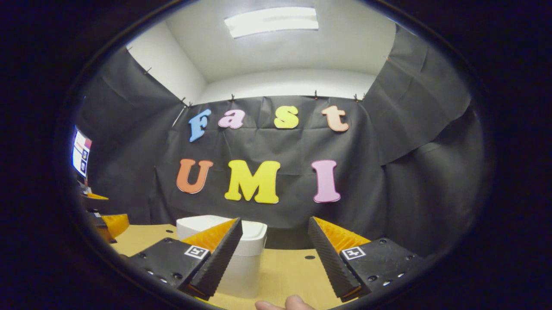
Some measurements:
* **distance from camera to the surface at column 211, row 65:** 1947 mm.
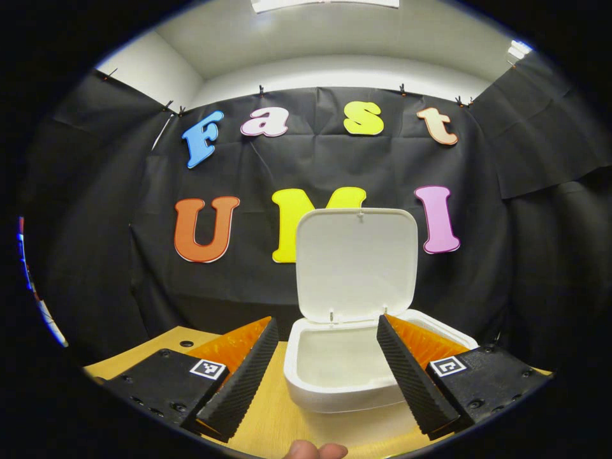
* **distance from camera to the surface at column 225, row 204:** 735 mm.
